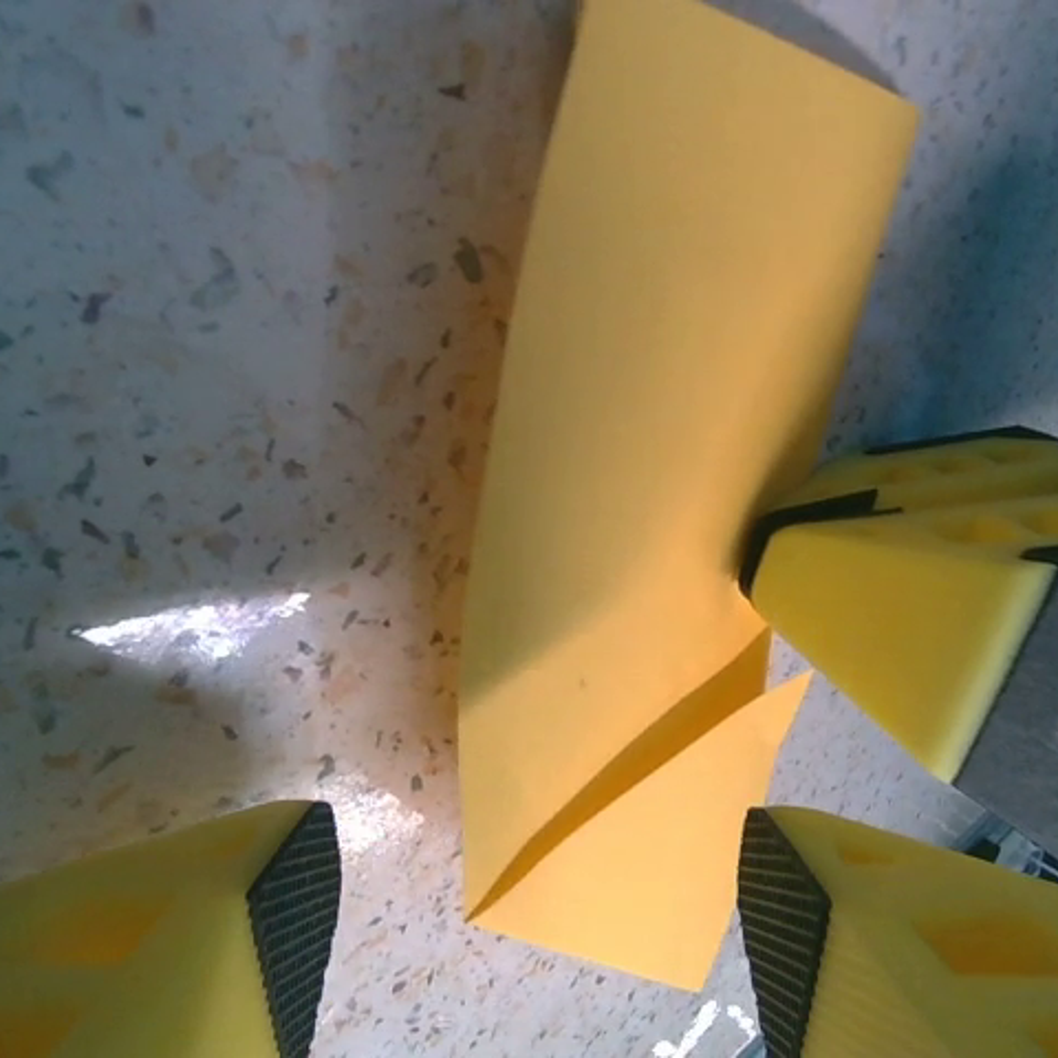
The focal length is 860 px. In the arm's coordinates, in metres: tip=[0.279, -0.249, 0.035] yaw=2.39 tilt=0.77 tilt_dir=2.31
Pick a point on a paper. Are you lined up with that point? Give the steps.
Paper: at (719, 181)
Where the gripper would land, going straight down: (398, 723)
Error right in the image ≈ 0.051 m
Error up in the image ≈ 0.060 m
Image right, in the arm's axes = (cos(yaw), sin(yaw)) = (cos(2.39), sin(2.39)) = (-0.731, 0.683)
Image up, in the arm's axes = (-sin(yaw), cos(yaw)) = (-0.683, -0.731)
Move = error right · image right + error up · image up = 0.051 · (-0.731, 0.683) + 0.060 · (-0.683, -0.731) = (-0.078, -0.009) m
New position = tip + move = (0.279, -0.249) + (-0.078, -0.009) = (0.201, -0.258) m
Length of the move = √((-0.078)² + (-0.009)²) = 0.079 m
Lined up (within 0.02 m)? 0.079 ≥ 0.02, so no
